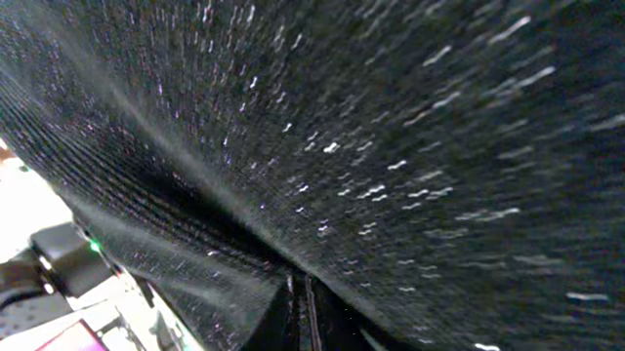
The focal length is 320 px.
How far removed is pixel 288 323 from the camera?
2.55 inches

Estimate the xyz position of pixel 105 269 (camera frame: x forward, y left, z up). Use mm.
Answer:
(405, 263, -123)

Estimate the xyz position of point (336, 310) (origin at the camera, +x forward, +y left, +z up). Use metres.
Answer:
(0.069, -0.006, -0.030)

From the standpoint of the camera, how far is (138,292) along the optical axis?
0.382 metres

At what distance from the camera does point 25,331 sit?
330mm

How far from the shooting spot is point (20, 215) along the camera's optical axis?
78.25 inches

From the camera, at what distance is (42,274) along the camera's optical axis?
0.384 m

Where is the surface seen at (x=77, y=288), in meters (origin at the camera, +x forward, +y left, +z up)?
(0.381, 0.282, -0.138)

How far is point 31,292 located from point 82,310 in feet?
0.188

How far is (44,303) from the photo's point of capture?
0.354 m

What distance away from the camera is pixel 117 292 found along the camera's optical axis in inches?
16.67

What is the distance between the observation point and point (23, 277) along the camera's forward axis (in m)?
0.369

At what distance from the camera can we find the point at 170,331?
38.8 cm

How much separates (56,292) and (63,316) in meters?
0.031
